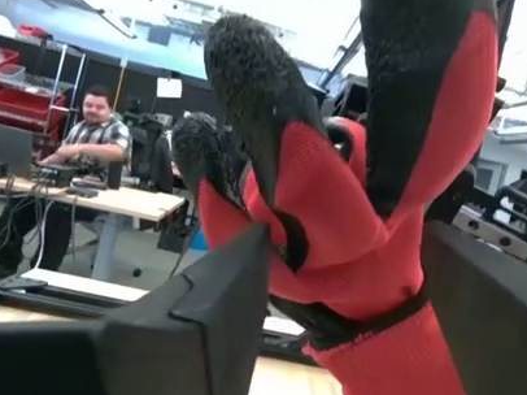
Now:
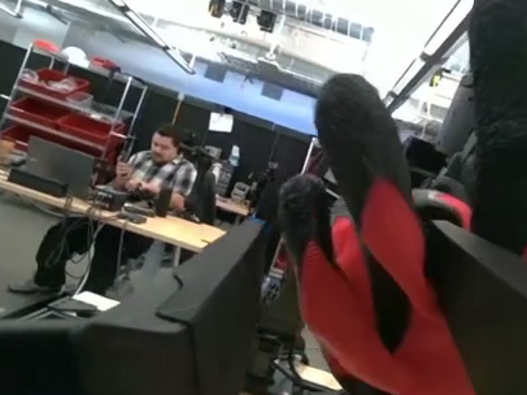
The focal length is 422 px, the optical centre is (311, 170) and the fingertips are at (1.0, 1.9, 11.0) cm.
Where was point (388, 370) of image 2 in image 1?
[294, 286]
